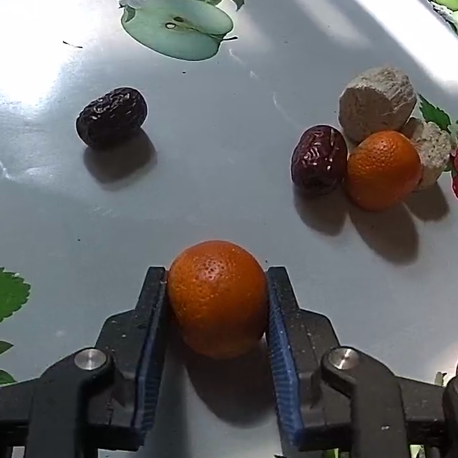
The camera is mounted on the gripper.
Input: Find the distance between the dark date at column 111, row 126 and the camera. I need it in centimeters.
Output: 14.2 cm
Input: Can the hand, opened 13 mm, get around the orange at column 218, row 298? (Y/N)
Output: N
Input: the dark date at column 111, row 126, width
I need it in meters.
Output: 0.019 m
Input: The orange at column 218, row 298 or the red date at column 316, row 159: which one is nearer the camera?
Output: The orange
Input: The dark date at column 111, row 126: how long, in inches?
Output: 1.1 in
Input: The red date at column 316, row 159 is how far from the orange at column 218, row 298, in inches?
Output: 2.7 in
